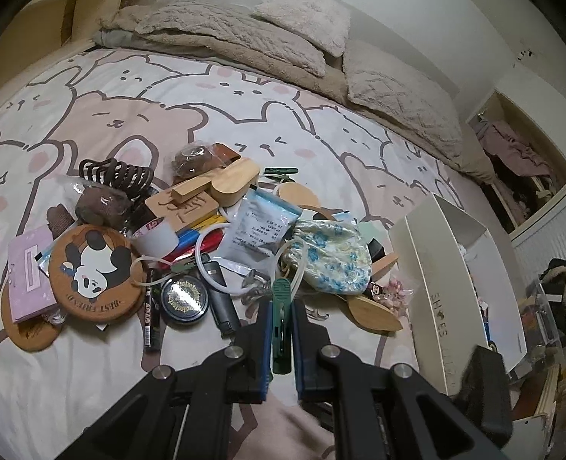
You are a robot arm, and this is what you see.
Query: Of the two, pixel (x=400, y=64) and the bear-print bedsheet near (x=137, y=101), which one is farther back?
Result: pixel (x=400, y=64)
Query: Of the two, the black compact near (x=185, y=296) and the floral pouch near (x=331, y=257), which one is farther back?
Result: floral pouch
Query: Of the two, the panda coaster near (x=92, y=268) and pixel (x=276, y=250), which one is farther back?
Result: pixel (x=276, y=250)
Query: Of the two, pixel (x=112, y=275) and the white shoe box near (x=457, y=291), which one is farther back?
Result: white shoe box near (x=457, y=291)
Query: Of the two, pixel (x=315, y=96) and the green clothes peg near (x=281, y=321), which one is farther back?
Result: pixel (x=315, y=96)
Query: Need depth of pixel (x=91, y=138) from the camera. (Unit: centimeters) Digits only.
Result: 26.7
